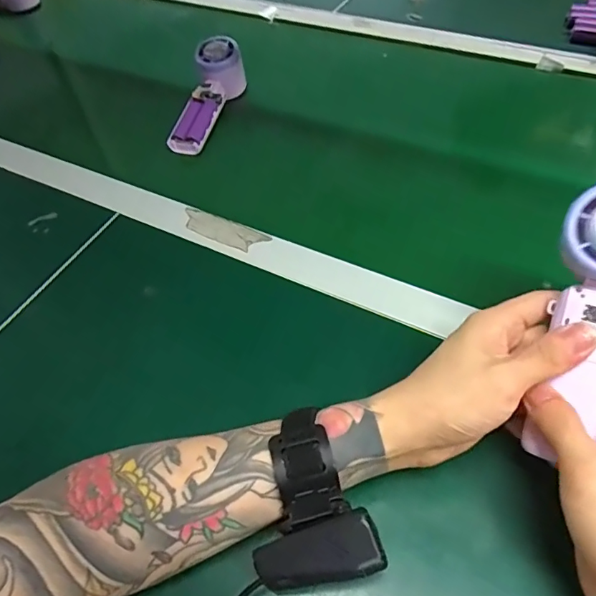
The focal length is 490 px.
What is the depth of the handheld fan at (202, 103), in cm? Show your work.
Opposite edges: (228, 36), (190, 155)
Actual span ≈ 15.5 cm
Span in pixels = √((228 − 190)² + (155 − 36)²) = 125 px
Depth = focal length × actual span ÷ span in pixels = 490 × 15.5 ÷ 125 = 60.8 cm
